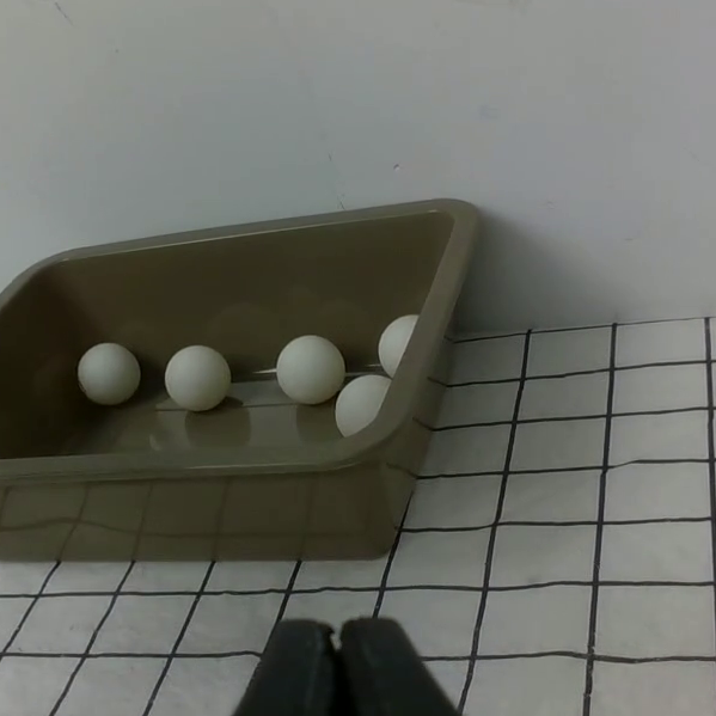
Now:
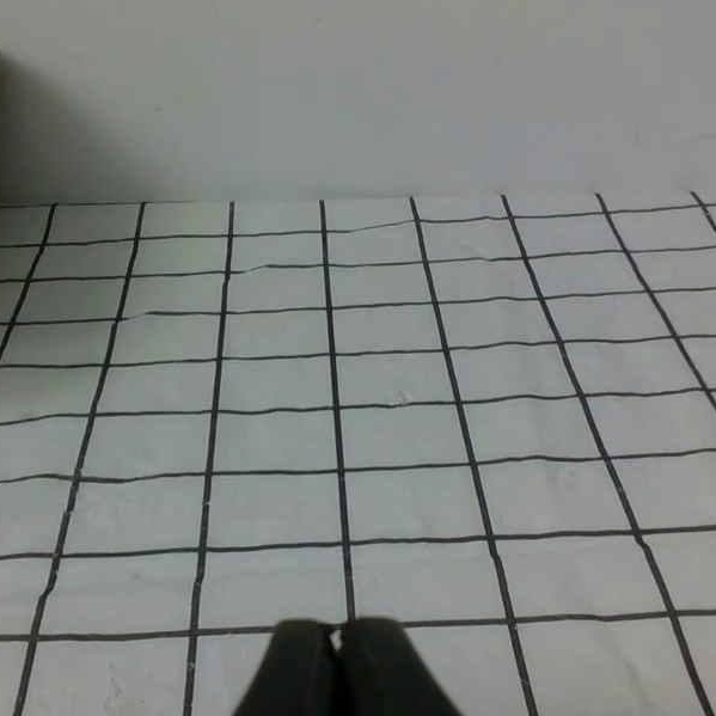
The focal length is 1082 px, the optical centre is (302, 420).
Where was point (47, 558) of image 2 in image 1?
out of view
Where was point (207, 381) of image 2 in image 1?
[704, 546]
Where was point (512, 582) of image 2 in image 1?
out of view
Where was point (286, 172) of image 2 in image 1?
out of view
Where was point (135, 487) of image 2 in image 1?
[647, 669]
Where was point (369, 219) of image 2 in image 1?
out of view
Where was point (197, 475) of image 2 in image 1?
[708, 659]
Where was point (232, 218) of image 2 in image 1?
[708, 338]
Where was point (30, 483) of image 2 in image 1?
[548, 659]
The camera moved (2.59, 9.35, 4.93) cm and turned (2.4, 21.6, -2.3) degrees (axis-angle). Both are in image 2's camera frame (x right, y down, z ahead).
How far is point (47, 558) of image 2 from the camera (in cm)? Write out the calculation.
In image 1: out of view, so can't triangulate
Depth: about 35.8 cm
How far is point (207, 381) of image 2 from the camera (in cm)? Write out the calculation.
In image 1: (704, 546)
Lens distortion: small
Corrected for the turn = (704, 546) rotated by (-2.4, -21.6, 2.3) degrees = (274, 591)
Disparity in y = 591 - 381 = 210 px
Pixels from centre = 591 - 420 = 171 px
Depth = (focal length * move down - pixels from centre * move ahead) / disparity = (1082 * 9.35 - 171 * 4.93) / 210 = (10116.7 - 843.03) / 210 = 9273.67 / 210 = 44.2 cm
